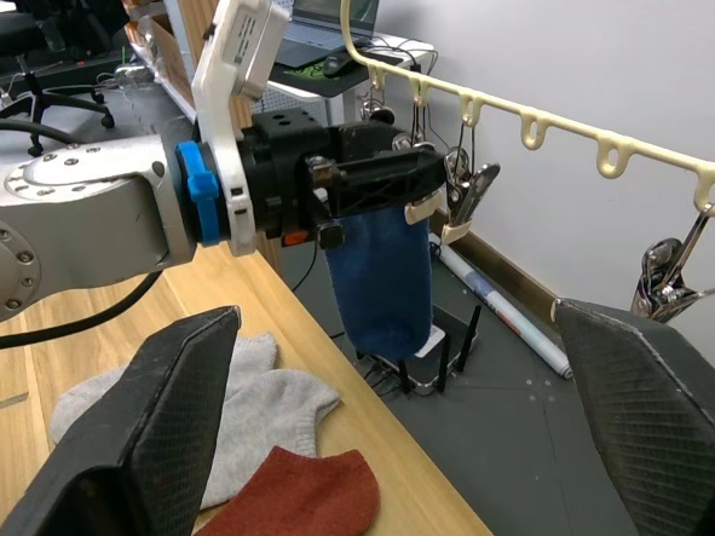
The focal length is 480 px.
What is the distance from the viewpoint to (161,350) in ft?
0.249

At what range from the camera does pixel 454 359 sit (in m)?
1.073

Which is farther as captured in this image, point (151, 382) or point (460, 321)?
point (460, 321)

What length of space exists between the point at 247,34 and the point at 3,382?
0.386 meters

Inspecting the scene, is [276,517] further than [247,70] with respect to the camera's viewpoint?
Yes

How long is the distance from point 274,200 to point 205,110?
0.157 ft

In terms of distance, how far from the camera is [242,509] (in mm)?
313

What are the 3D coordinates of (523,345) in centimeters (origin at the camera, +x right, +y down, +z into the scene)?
(39.1, 18.3, 111.9)

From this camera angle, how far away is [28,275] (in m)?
0.191

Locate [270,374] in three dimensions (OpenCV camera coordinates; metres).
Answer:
(-0.071, 0.087, 0.389)

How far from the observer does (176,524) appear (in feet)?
0.227

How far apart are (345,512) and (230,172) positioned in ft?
0.757

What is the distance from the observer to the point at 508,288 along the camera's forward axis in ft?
4.095

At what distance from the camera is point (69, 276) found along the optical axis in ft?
0.662

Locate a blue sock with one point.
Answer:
(381, 283)

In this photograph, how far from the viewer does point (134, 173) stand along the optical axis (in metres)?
0.193

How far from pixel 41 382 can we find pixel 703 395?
18.49 inches

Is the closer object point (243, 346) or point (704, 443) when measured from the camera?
point (704, 443)
